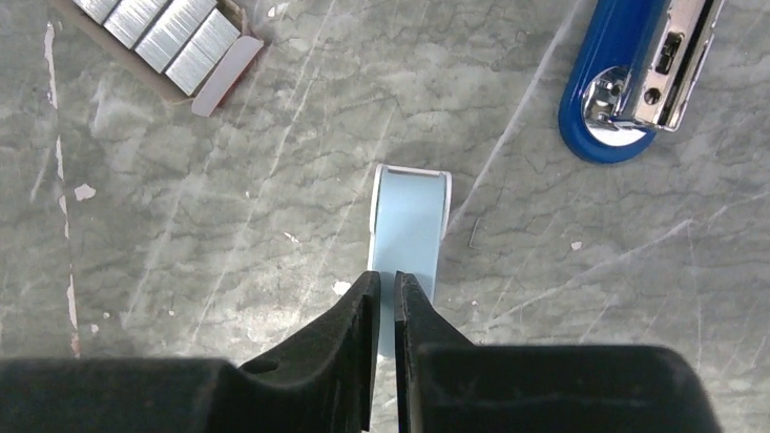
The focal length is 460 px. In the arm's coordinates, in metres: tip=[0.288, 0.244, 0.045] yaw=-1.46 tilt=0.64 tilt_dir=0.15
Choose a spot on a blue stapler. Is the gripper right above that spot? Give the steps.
Blue stapler: pixel (648, 36)
Where the gripper would land: (394, 251)
Gap right in the picture ≈ 0.083 m
Gap up in the picture ≈ 0.079 m
Picture right, in the arm's axes = (cos(yaw), sin(yaw)) = (cos(-1.46), sin(-1.46)) = (0.111, -0.994)
Picture up, in the arm's axes = (-sin(yaw), cos(yaw)) = (0.994, 0.111)
Move = gap right × picture right + gap up × picture up = 0.083 × (0.111, -0.994) + 0.079 × (0.994, 0.111) = (0.088, -0.074) m
Target = tip + move = (0.288, 0.244) + (0.088, -0.074) = (0.376, 0.170) m
Length of the move = √(0.088² + (-0.074)²) = 0.115 m
Lined up (within 0.02 m)? 0.115 ≥ 0.02, so no
